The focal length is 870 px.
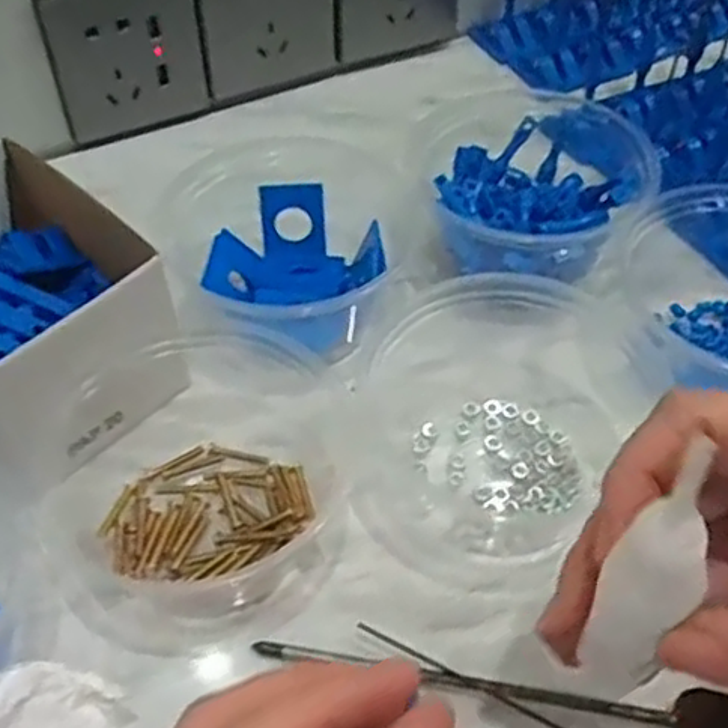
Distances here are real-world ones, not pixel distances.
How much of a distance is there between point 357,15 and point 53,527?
1.155ft

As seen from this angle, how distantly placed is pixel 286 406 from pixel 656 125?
10.73 inches

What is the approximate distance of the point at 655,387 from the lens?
0.39 m

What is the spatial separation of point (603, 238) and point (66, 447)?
0.26 metres

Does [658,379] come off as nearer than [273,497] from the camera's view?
No

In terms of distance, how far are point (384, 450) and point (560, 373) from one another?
93 mm

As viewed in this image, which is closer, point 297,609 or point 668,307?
point 297,609

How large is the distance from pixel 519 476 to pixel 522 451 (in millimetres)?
12

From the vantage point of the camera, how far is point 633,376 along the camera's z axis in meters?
0.40

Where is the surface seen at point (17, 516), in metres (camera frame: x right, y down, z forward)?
(-0.142, 0.062, 0.354)

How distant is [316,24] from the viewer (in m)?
0.52

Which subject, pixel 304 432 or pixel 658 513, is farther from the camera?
pixel 304 432

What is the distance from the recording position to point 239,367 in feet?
1.32

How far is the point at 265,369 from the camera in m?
0.41

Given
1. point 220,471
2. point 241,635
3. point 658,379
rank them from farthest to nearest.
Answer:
point 658,379 → point 220,471 → point 241,635

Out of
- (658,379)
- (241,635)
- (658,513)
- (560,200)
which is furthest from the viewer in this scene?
(560,200)

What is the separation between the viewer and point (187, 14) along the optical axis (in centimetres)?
48.1

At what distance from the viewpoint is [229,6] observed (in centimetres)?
48.9

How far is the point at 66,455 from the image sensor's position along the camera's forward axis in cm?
35.6

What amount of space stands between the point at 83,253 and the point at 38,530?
0.13 meters

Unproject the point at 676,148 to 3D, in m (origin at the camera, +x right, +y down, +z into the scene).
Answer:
(0.174, -0.120, 0.491)

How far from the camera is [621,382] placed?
39.8 cm

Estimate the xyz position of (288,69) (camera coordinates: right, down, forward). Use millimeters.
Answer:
(-46, -179, 532)
